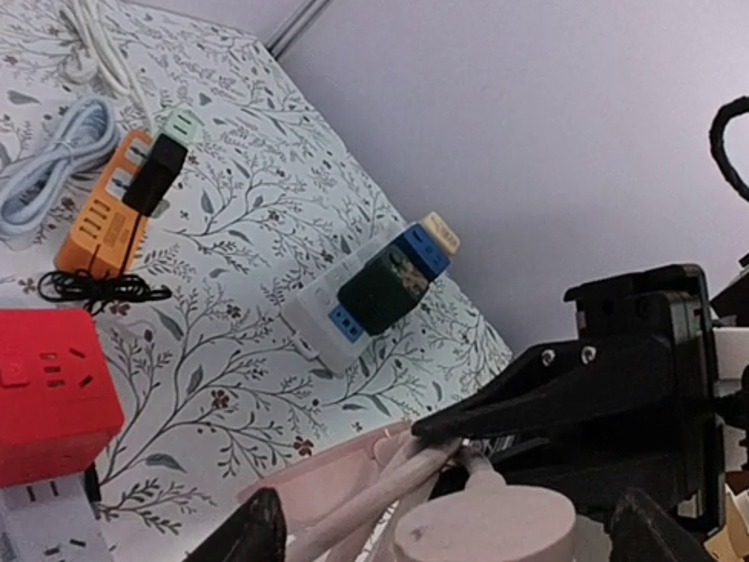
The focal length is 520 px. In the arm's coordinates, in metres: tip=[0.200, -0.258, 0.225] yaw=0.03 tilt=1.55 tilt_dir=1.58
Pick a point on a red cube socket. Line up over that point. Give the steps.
Red cube socket: at (42, 400)
Where the gripper would land: (450, 522)
Gap right in the picture ≈ -0.084 m
Gap up in the picture ≈ 0.054 m
Picture right, in the arm's axes = (cos(yaw), sin(yaw)) = (cos(0.03), sin(0.03)) = (1.000, 0.030)
Picture up, in the arm's axes = (-sin(yaw), cos(yaw)) = (-0.030, 1.000)
Move = gap right × picture right + gap up × picture up = -0.084 × (1.000, 0.030) + 0.054 × (-0.030, 1.000) = (-0.086, 0.051) m
Goal = tip + move = (0.200, -0.258) + (-0.086, 0.051) = (0.114, -0.207) m
Distance to move = √((-0.086)² + 0.051²) = 0.100 m
Lined up before moving (within 0.02 m)? 0.100 ≥ 0.02, so no
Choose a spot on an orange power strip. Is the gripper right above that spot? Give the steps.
Orange power strip: at (95, 246)
Where the gripper would land: (450, 522)
Gap right in the picture ≈ -0.129 m
Gap up in the picture ≈ 0.197 m
Picture right, in the arm's axes = (cos(yaw), sin(yaw)) = (cos(0.03), sin(0.03)) = (1.000, 0.030)
Picture up, in the arm's axes = (-sin(yaw), cos(yaw)) = (-0.030, 1.000)
Move = gap right × picture right + gap up × picture up = -0.129 × (1.000, 0.030) + 0.197 × (-0.030, 1.000) = (-0.135, 0.193) m
Goal = tip + move = (0.200, -0.258) + (-0.135, 0.193) = (0.065, -0.065) m
Distance to move = √((-0.135)² + 0.193²) = 0.236 m
Lined up (within 0.02 m)? 0.236 ≥ 0.02, so no
